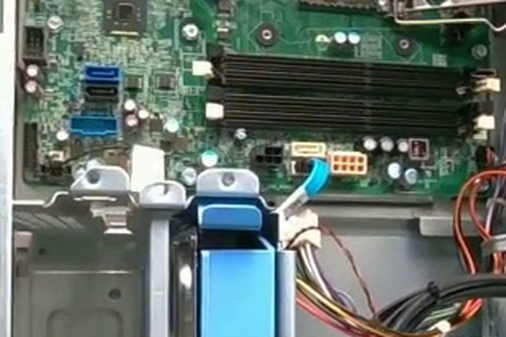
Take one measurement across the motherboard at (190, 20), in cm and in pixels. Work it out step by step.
Real size ≈ 23.1 cm
Edge pixels: (24, 20), (478, 20)
Apparent size = 478 − 24 = 454 px
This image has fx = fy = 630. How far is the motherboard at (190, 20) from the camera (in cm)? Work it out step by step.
Distance from the camera = focal length × real size / apparent size = 630 × 23.1 / 454 = 32.1 cm
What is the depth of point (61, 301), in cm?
31.7
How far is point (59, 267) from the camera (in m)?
0.32
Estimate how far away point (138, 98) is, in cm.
31.3
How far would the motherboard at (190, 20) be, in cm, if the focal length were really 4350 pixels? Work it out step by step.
Distance from the camera = focal length × real size / apparent size = 4350 × 23.1 / 454 = 221.3 cm
